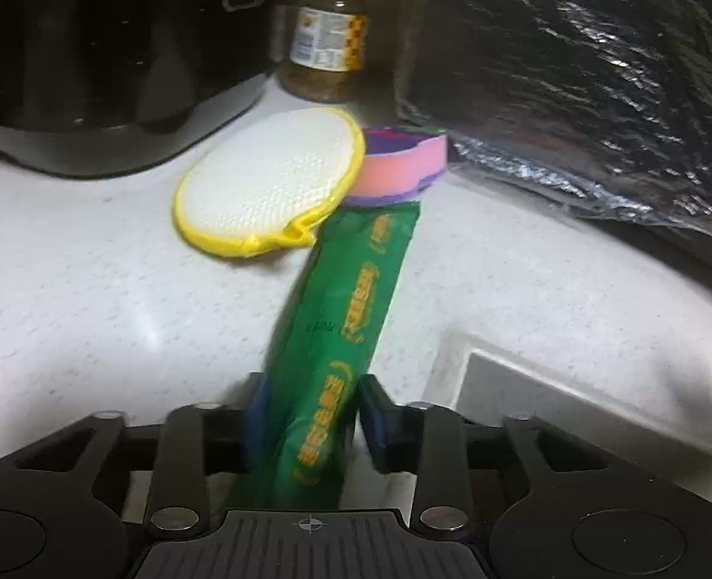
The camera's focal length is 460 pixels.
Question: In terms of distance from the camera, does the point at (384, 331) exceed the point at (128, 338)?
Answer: yes

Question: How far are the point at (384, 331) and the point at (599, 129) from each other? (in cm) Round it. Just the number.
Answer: 21

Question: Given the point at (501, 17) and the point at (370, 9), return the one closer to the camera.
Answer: point at (501, 17)

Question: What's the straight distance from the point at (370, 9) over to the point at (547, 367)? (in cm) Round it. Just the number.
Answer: 34

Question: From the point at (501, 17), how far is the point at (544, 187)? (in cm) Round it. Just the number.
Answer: 13

